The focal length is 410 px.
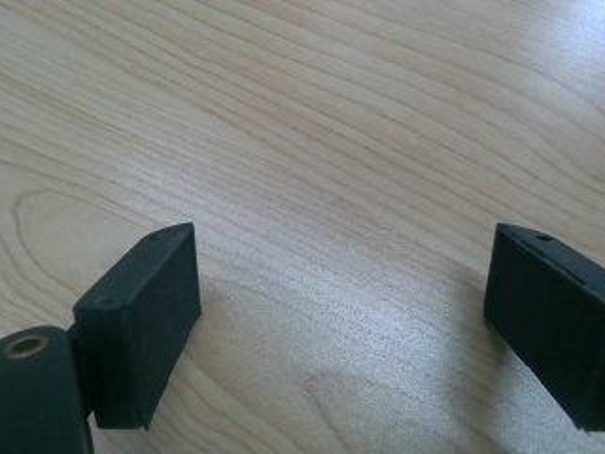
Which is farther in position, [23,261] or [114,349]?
[23,261]

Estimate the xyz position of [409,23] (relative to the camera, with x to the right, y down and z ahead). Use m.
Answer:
(0.042, -0.079, 0.159)

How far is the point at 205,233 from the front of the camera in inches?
4.56

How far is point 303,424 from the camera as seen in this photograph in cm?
9.2

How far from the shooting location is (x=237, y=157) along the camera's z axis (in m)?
0.128

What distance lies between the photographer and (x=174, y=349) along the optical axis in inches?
3.08

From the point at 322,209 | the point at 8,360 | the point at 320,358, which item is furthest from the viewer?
the point at 322,209

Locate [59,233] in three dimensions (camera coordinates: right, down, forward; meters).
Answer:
(-0.068, 0.002, 0.116)

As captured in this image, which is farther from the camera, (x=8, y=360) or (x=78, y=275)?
(x=78, y=275)

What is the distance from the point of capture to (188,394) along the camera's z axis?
0.095m

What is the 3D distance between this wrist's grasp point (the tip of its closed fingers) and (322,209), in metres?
0.014

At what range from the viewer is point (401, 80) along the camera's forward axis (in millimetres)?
144

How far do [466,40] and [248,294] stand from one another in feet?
0.411

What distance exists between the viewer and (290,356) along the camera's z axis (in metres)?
0.099

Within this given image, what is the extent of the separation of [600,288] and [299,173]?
82 millimetres

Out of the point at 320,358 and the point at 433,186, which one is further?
the point at 433,186

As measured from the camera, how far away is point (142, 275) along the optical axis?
2.75 inches

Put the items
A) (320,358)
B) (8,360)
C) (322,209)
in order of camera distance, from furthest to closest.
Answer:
(322,209), (320,358), (8,360)

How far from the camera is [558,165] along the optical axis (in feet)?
0.413

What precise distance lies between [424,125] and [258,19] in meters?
0.080

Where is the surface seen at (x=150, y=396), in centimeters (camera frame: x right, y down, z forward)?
(-2.5, 2.8, 6.9)

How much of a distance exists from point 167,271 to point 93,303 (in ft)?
0.049

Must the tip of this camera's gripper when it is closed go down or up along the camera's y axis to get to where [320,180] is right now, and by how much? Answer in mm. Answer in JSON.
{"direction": "up", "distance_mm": 20}

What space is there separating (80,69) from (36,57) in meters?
0.019

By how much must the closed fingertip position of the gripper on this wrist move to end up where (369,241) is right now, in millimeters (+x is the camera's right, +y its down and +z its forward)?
(8, -2, 2)

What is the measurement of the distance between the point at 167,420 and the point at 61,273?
0.162 feet

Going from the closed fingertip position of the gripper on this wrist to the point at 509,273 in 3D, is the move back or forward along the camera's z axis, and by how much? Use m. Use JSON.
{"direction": "back", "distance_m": 0.031}
